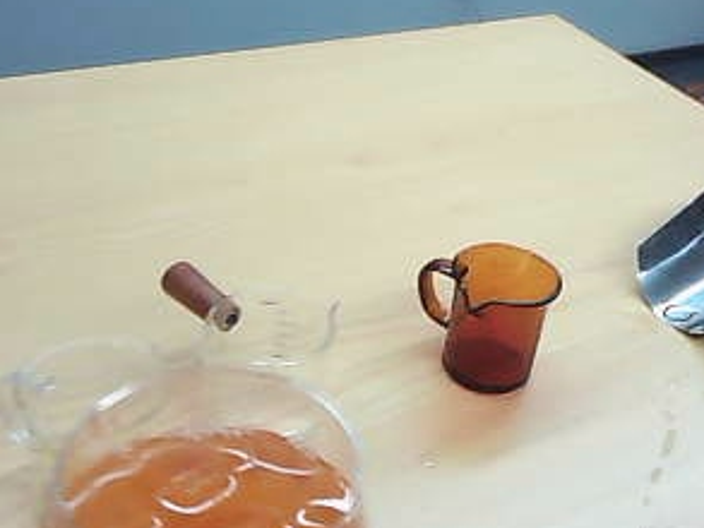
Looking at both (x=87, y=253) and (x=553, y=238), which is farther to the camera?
(x=553, y=238)

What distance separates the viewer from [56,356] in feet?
1.883

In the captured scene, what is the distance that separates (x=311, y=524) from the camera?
10.27 inches

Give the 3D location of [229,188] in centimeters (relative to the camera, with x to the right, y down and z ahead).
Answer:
(-7.9, -5.0, 72.5)

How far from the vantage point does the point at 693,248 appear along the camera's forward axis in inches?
26.87

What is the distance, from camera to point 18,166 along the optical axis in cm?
72.1

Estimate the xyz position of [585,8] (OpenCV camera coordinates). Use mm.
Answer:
(589, -650, 2695)

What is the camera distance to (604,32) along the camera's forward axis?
278.5 centimetres

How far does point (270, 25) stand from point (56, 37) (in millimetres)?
429

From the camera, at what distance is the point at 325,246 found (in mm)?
682

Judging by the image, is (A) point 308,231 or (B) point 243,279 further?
(A) point 308,231

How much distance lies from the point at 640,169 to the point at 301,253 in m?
0.294

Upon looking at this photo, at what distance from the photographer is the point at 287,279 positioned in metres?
0.648

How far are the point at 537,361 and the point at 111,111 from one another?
371mm

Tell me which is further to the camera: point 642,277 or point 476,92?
point 476,92

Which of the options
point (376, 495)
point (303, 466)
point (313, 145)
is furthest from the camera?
point (313, 145)

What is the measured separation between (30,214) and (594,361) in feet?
1.130

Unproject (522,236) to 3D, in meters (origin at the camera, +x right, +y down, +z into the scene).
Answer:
(0.112, -0.018, 0.714)

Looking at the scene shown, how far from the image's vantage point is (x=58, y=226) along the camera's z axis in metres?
0.670

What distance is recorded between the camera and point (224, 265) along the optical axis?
25.73 inches

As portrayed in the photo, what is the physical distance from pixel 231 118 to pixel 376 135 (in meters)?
0.105

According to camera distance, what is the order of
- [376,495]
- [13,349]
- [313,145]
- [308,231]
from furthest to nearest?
[313,145] > [308,231] > [13,349] > [376,495]

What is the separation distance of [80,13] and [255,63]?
1244 millimetres
